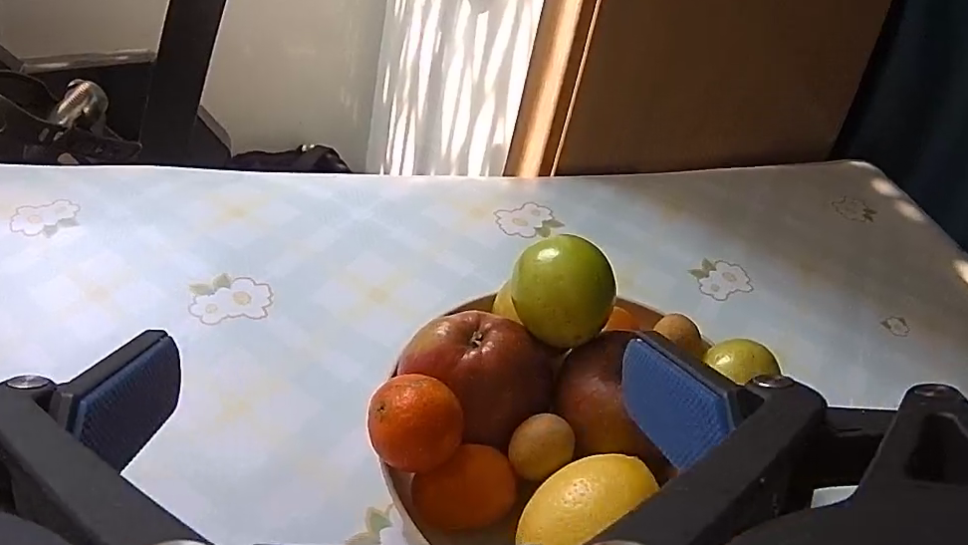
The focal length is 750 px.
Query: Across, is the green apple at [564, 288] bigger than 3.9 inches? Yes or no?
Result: no
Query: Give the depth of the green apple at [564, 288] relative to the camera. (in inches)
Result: approximately 11.9 inches
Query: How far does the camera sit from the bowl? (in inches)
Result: approximately 10.9 inches
